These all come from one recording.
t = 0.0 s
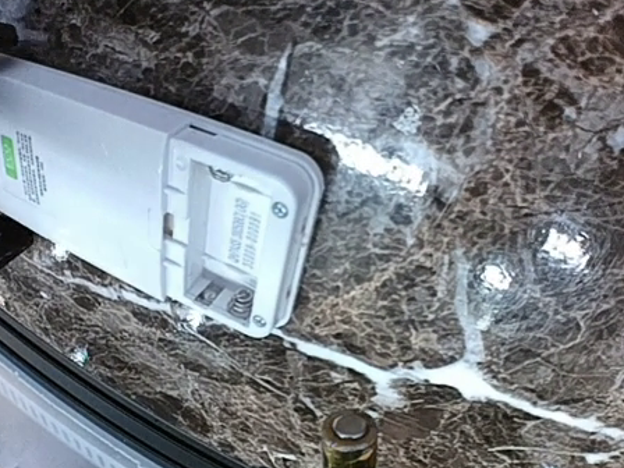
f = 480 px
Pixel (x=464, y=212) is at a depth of 10.4 cm.
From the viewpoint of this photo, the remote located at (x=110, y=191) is 12.0 cm away.
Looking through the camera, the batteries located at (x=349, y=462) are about 7.9 cm away.
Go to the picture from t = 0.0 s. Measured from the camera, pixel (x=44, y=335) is 22.2 cm away.
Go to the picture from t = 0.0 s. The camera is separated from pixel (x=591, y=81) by 7.9 cm.
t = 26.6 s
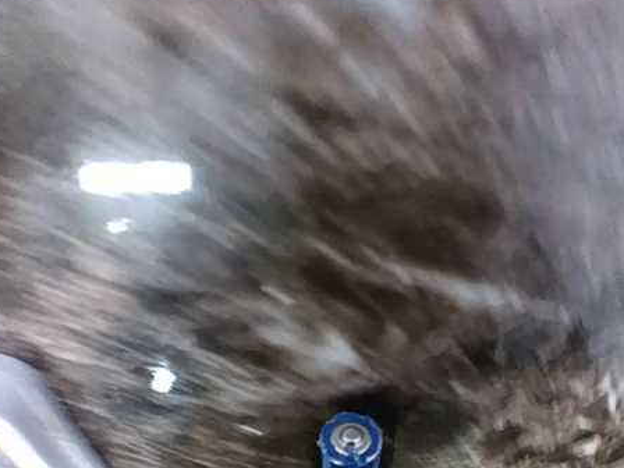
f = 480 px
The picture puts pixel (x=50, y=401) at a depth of 8.3 cm.
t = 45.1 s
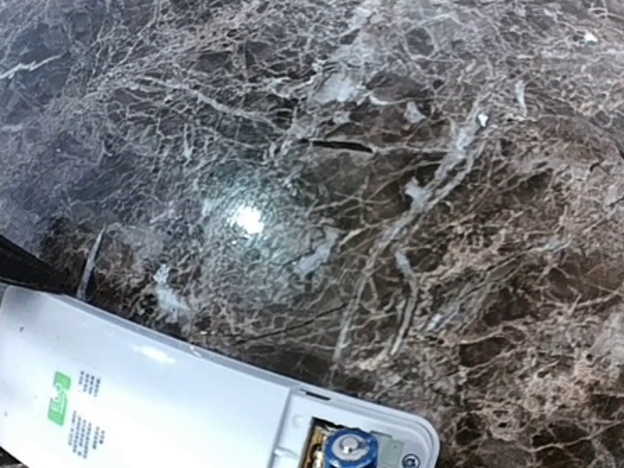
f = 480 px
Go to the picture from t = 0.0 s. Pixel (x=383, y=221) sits 11.4 cm from the camera.
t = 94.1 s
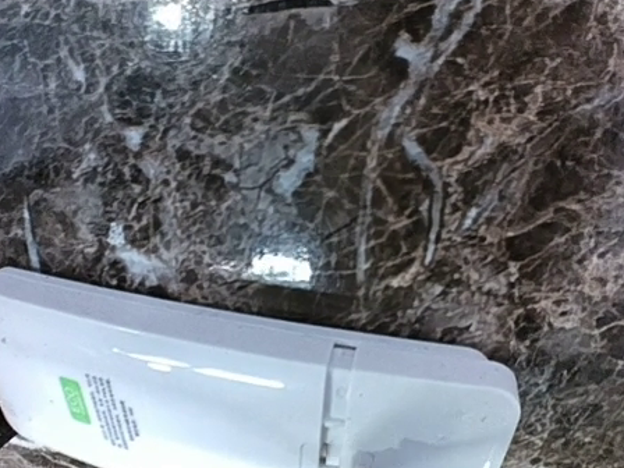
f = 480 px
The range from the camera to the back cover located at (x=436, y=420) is 8.9 cm.
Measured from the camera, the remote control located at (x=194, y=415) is 10.0 cm away.
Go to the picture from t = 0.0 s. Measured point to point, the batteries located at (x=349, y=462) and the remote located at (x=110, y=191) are 9.0 cm apart.
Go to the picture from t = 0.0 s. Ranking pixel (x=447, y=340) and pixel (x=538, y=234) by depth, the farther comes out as pixel (x=447, y=340).
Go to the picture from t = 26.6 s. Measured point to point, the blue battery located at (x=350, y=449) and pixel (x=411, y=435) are 1.5 cm apart.
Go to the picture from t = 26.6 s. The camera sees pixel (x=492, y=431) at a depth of 8.2 cm.
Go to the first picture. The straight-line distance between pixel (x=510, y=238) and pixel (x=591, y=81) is 4.0 cm.
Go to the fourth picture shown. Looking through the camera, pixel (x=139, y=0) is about 8.8 cm away.
